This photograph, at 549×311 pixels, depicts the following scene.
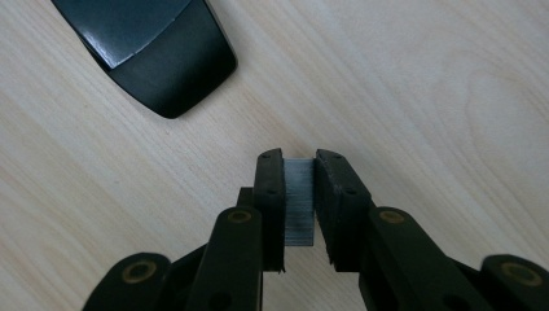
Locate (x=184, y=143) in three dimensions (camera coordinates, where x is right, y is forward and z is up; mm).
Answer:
(-40, 127, 5)

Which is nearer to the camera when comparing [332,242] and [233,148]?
[332,242]

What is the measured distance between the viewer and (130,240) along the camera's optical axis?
0.442ft

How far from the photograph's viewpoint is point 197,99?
119 millimetres

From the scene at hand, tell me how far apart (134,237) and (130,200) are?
0.73 inches

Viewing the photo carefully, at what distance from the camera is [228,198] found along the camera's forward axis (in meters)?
0.129

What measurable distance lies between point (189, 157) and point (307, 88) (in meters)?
0.061

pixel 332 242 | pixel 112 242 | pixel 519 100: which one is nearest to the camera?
pixel 332 242

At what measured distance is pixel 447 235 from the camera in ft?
0.407

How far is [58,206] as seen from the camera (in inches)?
5.33

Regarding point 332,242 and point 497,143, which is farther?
point 497,143

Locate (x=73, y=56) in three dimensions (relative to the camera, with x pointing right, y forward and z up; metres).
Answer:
(-0.091, 0.126, 0.045)

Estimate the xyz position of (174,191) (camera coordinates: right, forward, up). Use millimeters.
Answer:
(-46, 130, -17)

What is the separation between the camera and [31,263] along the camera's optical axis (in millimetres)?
140

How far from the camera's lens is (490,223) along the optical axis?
12.2cm

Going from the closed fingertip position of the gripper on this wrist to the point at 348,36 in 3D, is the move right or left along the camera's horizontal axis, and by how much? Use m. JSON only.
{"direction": "right", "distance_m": 0.022}

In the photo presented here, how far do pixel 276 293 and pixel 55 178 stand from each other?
11.9 cm

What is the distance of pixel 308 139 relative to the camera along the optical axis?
0.404 ft

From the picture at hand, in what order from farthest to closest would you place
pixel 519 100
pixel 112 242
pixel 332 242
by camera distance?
1. pixel 112 242
2. pixel 519 100
3. pixel 332 242

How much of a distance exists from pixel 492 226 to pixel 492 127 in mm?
43

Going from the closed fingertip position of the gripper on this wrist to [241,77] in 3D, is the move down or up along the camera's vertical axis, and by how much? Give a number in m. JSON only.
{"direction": "up", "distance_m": 0.040}

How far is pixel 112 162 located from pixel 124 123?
0.020m

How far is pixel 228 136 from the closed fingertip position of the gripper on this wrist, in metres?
0.035

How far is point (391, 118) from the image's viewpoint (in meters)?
0.120

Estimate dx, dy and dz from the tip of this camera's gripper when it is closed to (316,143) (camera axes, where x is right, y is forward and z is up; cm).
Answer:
(1.0, 1.1, 1.2)

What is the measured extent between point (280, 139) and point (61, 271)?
5.04 inches

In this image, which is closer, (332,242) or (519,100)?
(332,242)
